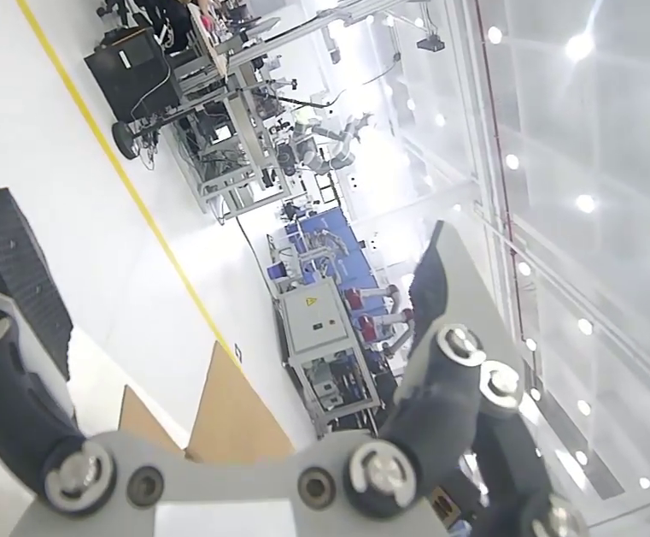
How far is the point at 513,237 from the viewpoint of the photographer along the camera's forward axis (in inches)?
255.31

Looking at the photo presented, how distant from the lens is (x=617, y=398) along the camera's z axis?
6123 mm

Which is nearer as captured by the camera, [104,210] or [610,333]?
[104,210]

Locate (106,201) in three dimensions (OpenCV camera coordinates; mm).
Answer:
(-1127, -332, 1944)

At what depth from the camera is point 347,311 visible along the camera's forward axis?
529.7 centimetres

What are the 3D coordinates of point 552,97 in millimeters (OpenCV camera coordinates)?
(2436, -1827, 4597)

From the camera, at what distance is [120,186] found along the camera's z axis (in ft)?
7.15

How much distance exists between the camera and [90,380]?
0.53m

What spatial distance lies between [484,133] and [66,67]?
209.22 inches

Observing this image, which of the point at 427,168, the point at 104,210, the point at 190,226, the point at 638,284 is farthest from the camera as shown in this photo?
the point at 427,168

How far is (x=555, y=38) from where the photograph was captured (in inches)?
162.35

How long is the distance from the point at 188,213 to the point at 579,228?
4.52 meters

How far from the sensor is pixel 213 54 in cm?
251.0

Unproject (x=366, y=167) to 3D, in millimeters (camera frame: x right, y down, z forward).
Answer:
(710, -1696, 6977)

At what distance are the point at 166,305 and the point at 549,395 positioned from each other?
7122 mm

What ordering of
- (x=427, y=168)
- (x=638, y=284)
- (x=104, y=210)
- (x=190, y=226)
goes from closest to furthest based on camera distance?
(x=104, y=210)
(x=190, y=226)
(x=638, y=284)
(x=427, y=168)

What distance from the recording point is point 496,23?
15.440 feet

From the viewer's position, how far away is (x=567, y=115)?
453.5 cm

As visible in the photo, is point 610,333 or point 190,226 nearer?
point 190,226

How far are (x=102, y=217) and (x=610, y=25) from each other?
14.173 feet

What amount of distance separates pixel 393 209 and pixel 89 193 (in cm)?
576.4

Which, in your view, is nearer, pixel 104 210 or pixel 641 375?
pixel 104 210

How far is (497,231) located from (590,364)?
2.08 m
